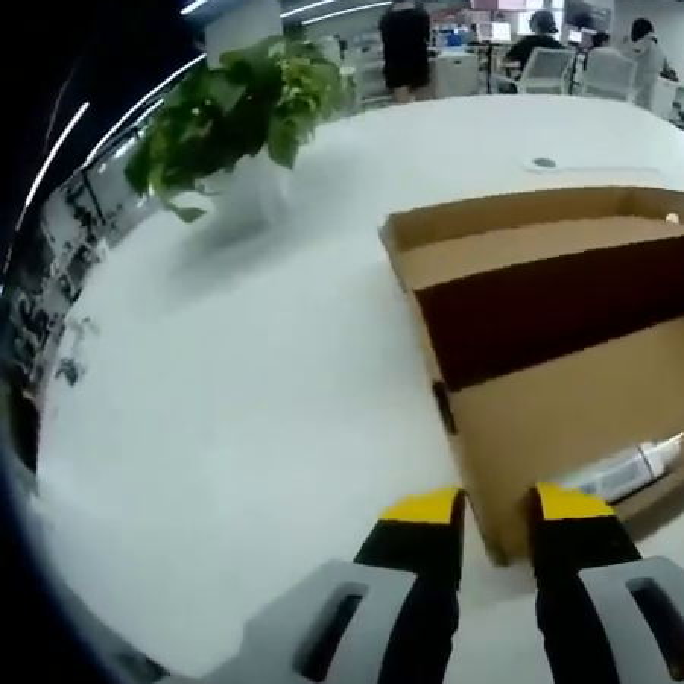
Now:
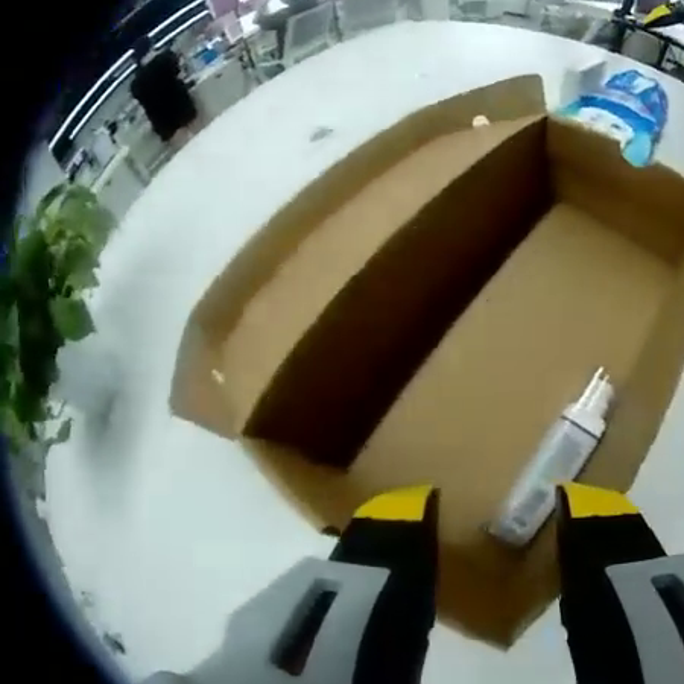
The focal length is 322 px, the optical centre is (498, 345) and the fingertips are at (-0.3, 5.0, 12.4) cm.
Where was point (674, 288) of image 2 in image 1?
out of view
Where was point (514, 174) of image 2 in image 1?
[681, 265]
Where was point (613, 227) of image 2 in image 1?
out of view
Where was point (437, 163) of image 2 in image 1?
[624, 228]
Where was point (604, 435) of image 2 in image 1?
[659, 481]
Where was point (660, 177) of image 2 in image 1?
out of view
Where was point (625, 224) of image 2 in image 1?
out of view
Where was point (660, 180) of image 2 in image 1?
out of view
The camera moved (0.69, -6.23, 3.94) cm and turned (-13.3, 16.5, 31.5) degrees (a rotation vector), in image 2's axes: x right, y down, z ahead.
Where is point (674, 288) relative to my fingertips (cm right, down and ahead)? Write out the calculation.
Match in image 1: out of view, so can't triangulate
Estimated depth: about 22.9 cm
Right of the camera: about 14.2 cm
Down from the camera: about -4.6 cm
Offset = (right, down, depth) - fingertips = (14.2, -4.6, 22.9) - (-0.3, 5.0, 12.4) = (14.5, -9.6, 10.5) cm
Between the fingers? no
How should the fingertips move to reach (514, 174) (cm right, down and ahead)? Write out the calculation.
Match in image 1: (681, 265)
Lens distortion: too large to triangulate
Estimated depth: about 21.3 cm
Right of the camera: about 1.2 cm
Down from the camera: about -12.6 cm
Offset = (right, down, depth) - fingertips = (1.2, -12.6, 21.3) - (-0.3, 5.0, 12.4) = (1.5, -17.6, 8.9) cm
Between the fingers? no
